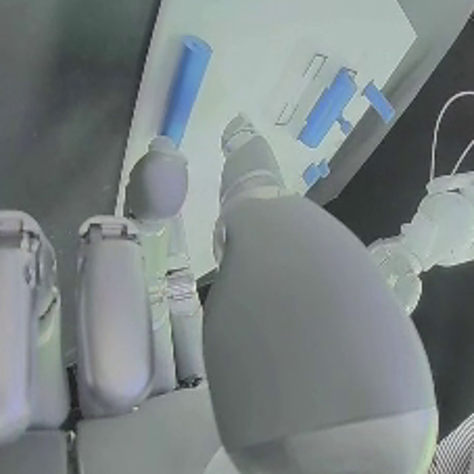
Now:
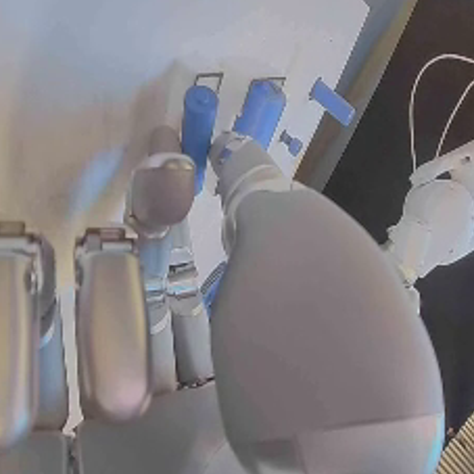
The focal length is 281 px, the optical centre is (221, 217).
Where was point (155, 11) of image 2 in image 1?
[307, 7]
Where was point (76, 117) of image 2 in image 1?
[254, 52]
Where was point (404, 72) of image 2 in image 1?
[434, 97]
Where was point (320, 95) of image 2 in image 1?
[370, 93]
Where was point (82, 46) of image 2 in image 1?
[273, 12]
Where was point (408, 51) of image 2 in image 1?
[441, 79]
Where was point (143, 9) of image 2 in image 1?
[303, 3]
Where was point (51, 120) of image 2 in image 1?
[244, 47]
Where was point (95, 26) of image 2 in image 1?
[282, 3]
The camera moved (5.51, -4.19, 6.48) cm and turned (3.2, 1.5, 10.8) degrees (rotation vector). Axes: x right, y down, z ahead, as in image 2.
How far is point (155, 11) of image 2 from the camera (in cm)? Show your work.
Same point in image 1: (307, 7)
Lens distortion: too large to triangulate
Estimated depth ≈ 9.5 cm
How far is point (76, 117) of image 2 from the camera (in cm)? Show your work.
Same point in image 1: (254, 52)
Lens distortion: too large to triangulate
Estimated depth ≈ 9.4 cm
